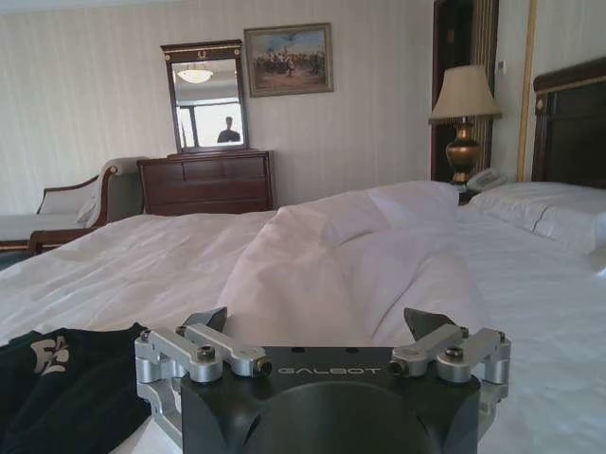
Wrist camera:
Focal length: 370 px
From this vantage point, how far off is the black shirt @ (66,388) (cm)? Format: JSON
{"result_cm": 46.5}
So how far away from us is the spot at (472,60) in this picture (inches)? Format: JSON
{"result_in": 101.6}
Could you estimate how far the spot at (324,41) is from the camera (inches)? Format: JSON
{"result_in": 133.4}
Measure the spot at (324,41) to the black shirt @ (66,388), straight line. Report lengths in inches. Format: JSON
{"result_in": 139.7}
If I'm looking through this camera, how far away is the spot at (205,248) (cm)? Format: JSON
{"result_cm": 119.1}
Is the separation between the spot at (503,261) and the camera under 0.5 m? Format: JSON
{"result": false}
